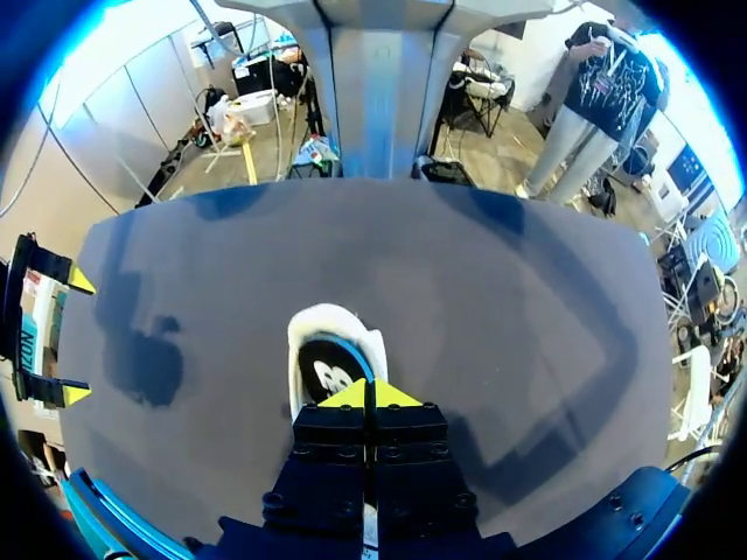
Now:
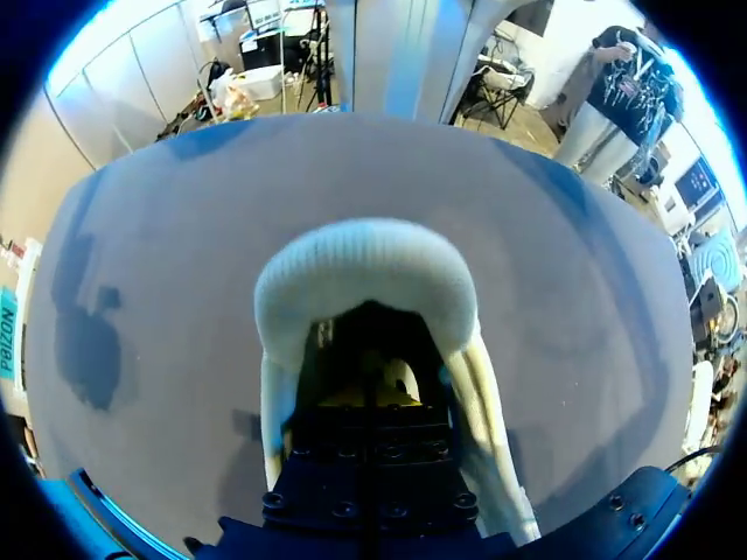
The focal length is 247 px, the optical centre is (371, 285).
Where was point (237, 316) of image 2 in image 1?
[268, 329]
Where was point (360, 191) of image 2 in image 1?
[338, 246]
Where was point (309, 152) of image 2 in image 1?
[304, 216]
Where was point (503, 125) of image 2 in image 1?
[489, 132]
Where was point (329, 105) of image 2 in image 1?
[321, 136]
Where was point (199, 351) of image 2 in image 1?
[244, 351]
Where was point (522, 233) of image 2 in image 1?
[452, 263]
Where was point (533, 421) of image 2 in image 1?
[459, 392]
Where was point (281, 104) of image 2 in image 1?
[277, 128]
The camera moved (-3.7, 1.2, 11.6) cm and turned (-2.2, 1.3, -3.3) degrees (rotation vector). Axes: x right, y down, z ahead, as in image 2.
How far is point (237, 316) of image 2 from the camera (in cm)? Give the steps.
In image 1: (268, 329)
Lens distortion: too large to triangulate
Depth by eye ≈ 15.0 cm
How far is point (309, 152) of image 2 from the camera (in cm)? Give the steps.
In image 1: (304, 216)
Lens distortion: too large to triangulate
Depth by eye ≈ 20.5 cm
